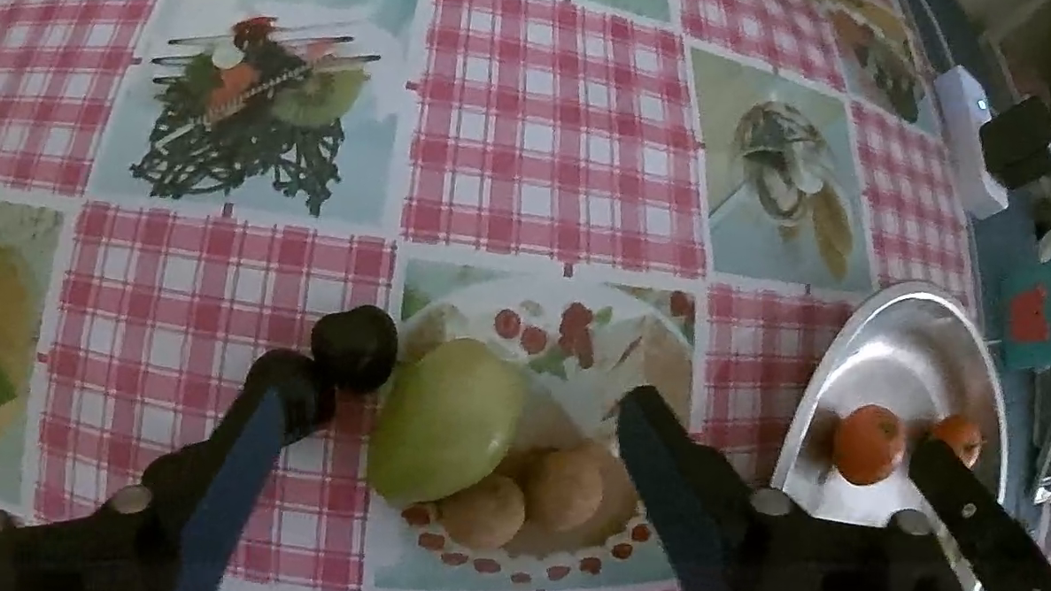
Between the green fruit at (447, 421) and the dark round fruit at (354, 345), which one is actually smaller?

the dark round fruit

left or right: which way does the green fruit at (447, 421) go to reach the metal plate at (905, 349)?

right

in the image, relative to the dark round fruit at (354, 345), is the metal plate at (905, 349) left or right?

right

